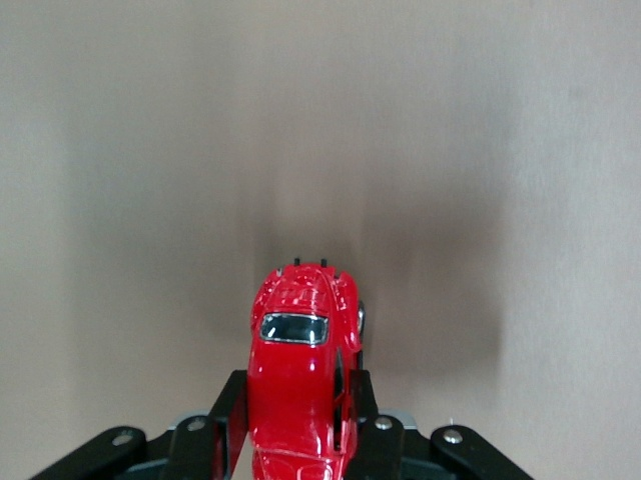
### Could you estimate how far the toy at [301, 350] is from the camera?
13.5 centimetres.

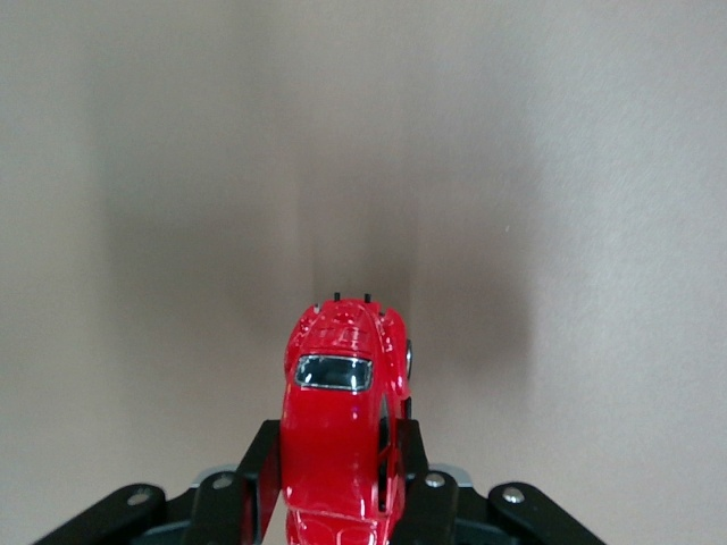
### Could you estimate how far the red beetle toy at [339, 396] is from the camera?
13.4 centimetres.

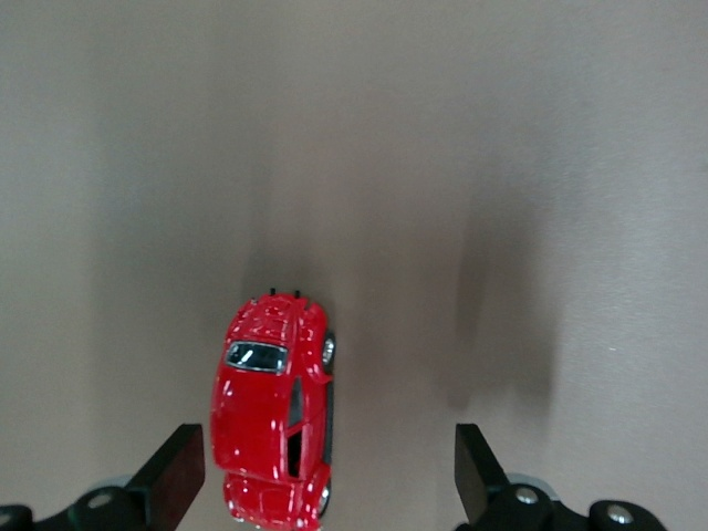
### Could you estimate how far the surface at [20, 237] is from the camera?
23.1 centimetres.

